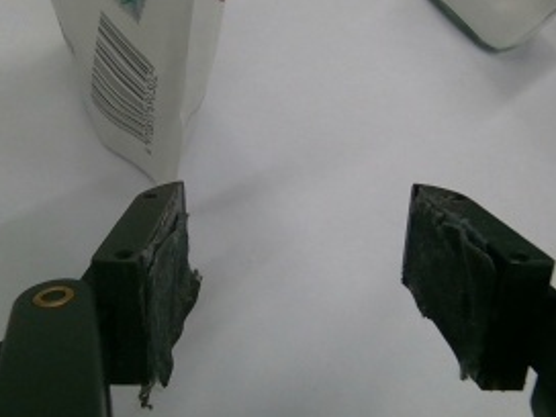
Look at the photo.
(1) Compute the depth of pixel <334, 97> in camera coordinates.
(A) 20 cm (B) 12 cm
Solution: A
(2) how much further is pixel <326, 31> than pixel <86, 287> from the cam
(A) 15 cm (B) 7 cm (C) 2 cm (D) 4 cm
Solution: A
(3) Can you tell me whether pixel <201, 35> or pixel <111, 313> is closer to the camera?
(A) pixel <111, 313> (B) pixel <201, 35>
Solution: A
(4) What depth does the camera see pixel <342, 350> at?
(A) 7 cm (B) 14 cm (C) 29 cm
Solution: B
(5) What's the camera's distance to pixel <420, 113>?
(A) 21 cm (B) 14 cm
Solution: A
